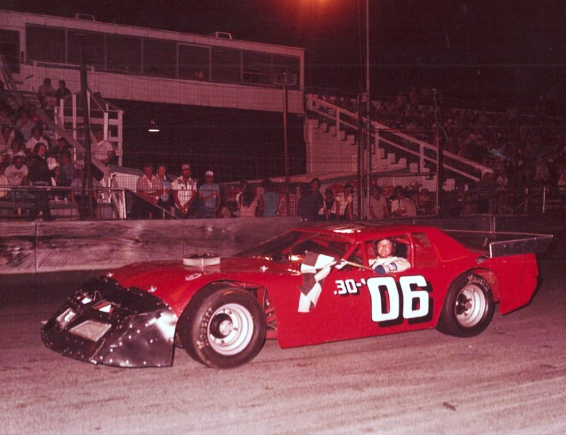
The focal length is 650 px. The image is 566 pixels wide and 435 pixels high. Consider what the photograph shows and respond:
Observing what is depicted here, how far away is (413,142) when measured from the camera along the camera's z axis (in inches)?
645

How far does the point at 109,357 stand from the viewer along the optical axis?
180 inches

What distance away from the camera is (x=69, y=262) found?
420 inches

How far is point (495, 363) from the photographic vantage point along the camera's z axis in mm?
5418

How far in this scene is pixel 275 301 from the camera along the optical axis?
5191 mm

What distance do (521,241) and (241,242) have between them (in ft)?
20.2

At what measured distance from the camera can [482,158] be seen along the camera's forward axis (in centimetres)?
1928

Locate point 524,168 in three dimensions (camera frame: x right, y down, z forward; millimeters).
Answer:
(6533, -1329, 17484)

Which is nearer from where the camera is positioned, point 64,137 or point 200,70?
point 64,137

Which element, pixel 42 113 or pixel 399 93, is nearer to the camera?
pixel 42 113

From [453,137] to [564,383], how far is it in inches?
621

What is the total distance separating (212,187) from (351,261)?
6480 mm

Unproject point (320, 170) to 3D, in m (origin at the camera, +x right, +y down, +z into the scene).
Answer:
(0.88, -1.09, 15.00)

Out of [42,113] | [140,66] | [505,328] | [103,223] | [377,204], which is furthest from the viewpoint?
[140,66]

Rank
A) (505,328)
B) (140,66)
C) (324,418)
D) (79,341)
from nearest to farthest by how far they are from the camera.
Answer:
(324,418), (79,341), (505,328), (140,66)

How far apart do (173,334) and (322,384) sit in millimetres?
1156

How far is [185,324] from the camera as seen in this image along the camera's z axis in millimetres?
4883

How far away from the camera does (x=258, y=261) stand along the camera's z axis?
5.95 meters

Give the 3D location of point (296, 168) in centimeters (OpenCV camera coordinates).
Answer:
(36, -130, 1725)

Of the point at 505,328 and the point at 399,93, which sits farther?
the point at 399,93

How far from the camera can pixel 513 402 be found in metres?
4.41

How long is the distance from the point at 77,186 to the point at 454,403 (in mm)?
8829

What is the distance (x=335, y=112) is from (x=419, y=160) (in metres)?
5.61
